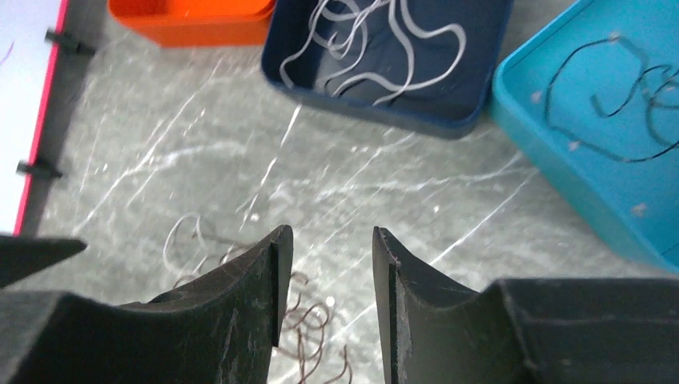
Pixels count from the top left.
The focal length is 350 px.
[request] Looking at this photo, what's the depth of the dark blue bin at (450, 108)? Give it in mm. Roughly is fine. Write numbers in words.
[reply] three hundred four millimetres
